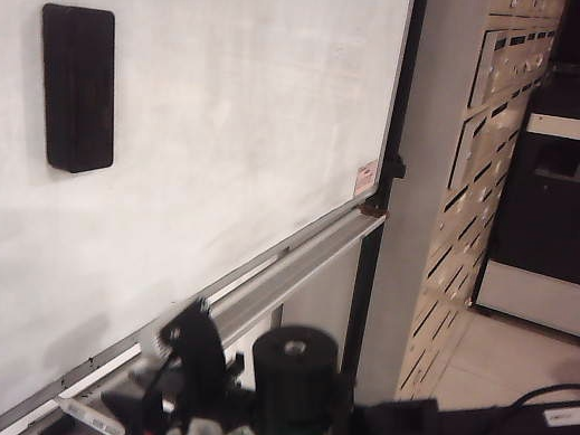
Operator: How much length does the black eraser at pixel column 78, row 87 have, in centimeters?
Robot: 12
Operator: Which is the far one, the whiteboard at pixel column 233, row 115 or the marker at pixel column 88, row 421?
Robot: whiteboard
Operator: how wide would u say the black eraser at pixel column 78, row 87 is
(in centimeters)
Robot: 5
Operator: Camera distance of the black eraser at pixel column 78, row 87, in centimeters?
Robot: 39
